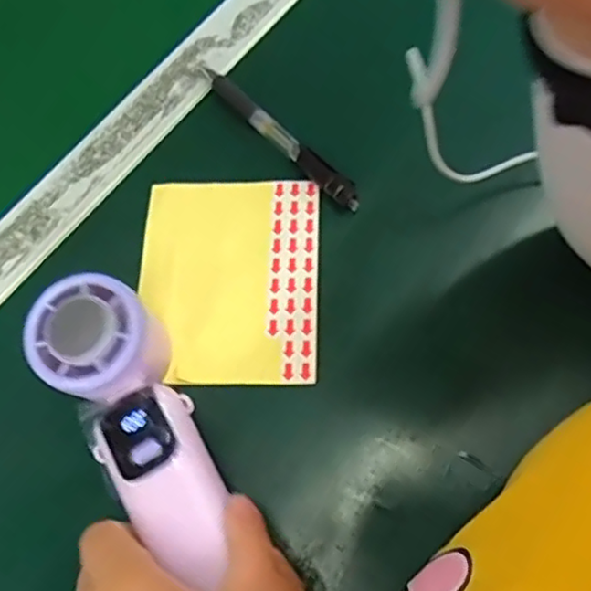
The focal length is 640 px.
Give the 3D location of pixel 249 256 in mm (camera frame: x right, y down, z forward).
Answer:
(-26, -22, 362)

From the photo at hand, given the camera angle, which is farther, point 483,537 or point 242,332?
point 242,332

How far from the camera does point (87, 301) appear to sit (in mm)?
299

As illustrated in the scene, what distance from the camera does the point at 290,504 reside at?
46.7cm

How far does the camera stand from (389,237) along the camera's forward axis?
438 millimetres

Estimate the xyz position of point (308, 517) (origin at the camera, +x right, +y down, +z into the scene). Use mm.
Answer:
(9, 161, 467)

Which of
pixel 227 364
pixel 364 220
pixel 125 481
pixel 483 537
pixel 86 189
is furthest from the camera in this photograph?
pixel 364 220

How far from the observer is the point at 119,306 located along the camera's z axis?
29.8 centimetres

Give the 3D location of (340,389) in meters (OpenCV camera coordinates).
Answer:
(0.034, 0.071, 0.482)

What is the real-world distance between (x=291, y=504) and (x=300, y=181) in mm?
238

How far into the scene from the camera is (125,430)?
11.53 inches

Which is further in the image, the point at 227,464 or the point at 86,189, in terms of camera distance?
the point at 227,464

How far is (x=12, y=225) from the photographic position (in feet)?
1.259

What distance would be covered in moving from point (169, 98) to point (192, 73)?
0.023 metres

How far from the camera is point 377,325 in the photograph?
0.469 metres

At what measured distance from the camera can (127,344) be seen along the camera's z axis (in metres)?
0.294

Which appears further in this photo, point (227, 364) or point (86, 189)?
point (86, 189)

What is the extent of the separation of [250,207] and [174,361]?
10.0 centimetres

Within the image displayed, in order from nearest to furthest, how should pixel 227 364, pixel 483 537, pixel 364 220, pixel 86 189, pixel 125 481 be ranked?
pixel 483 537 < pixel 125 481 < pixel 227 364 < pixel 86 189 < pixel 364 220

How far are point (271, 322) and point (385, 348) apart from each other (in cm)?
15.2

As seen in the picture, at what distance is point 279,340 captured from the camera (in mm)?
342

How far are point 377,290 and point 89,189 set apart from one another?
20.6cm
